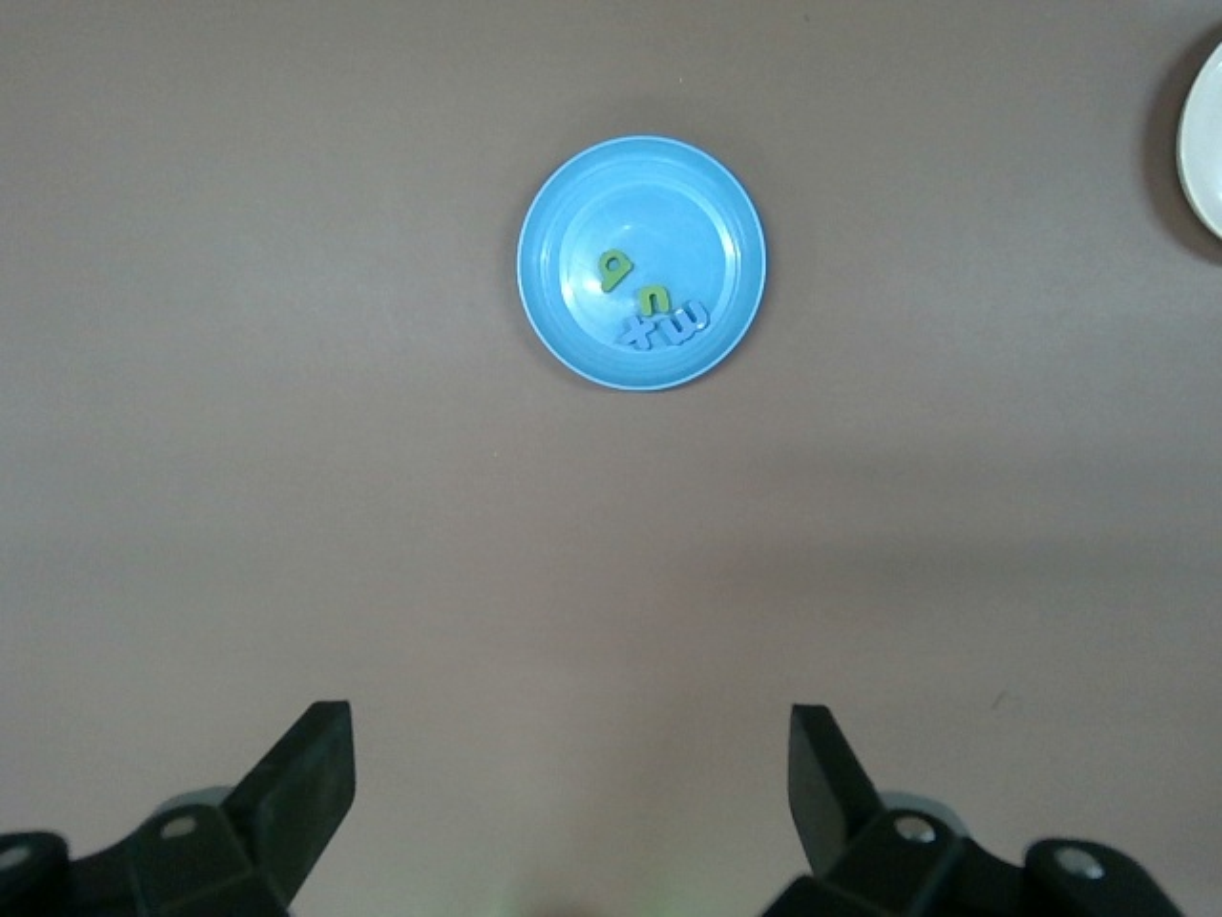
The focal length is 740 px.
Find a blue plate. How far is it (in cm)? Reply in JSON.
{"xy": [642, 258], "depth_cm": 60.9}
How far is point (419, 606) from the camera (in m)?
0.664
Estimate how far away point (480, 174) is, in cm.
61.0
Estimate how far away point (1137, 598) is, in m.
0.644
